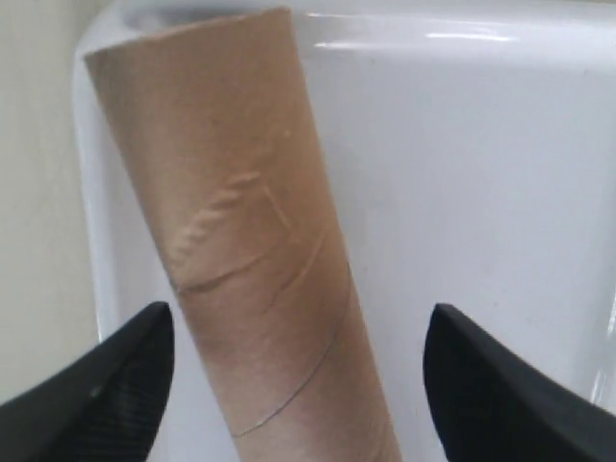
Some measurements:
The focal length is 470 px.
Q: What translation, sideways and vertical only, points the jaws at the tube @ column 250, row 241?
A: 12 mm left and 27 mm up
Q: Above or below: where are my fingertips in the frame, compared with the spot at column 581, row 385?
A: above
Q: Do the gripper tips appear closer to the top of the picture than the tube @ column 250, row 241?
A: no
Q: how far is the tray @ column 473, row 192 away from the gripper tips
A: 87 mm
